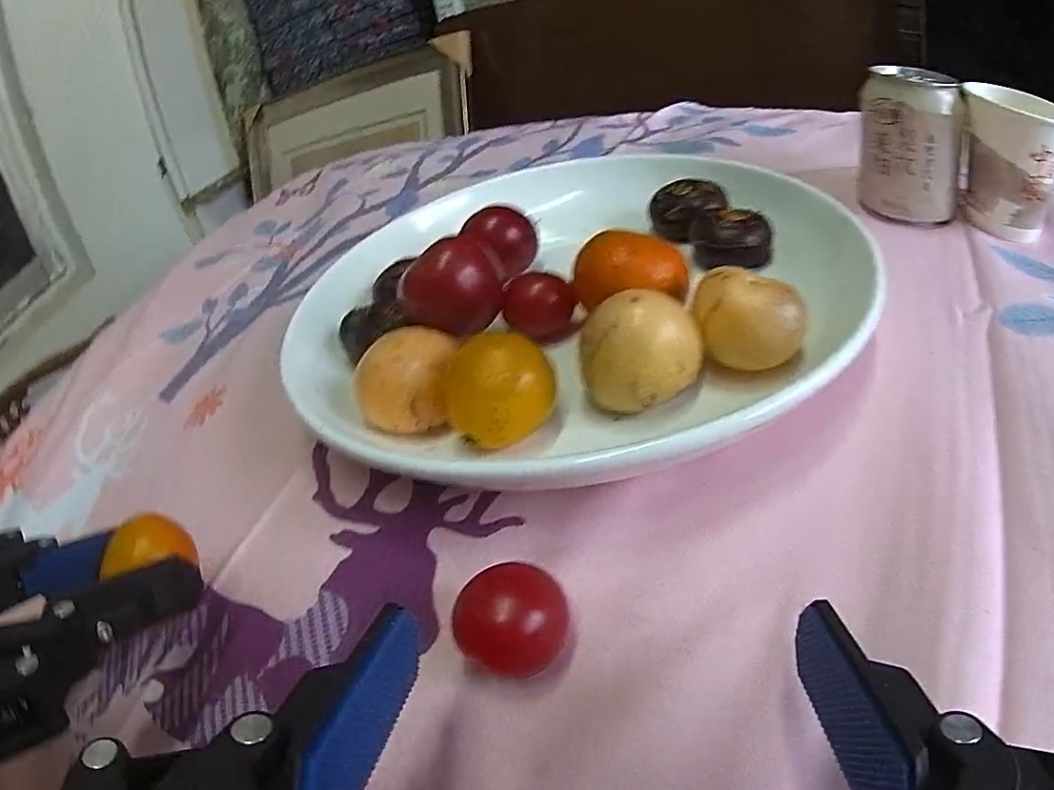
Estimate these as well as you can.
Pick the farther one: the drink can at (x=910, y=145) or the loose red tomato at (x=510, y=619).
the drink can

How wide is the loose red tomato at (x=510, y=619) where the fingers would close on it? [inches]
around 1.2 in

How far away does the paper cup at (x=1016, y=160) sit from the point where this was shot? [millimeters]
around 236 mm

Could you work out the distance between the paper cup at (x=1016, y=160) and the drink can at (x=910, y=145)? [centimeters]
around 6.4 cm

